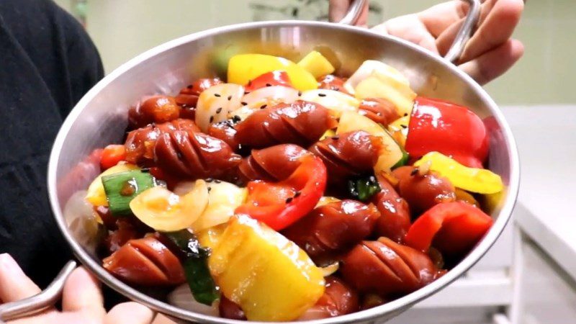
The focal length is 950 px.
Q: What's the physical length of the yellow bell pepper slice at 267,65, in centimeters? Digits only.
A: 5.2
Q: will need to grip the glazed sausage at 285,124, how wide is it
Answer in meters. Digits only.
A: 0.020
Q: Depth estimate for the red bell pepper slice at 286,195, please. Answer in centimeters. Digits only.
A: 44.6
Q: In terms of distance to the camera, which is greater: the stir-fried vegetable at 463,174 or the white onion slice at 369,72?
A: white onion slice
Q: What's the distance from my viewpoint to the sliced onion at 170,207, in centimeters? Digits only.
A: 44.7
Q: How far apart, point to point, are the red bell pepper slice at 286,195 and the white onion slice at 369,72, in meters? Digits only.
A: 0.127
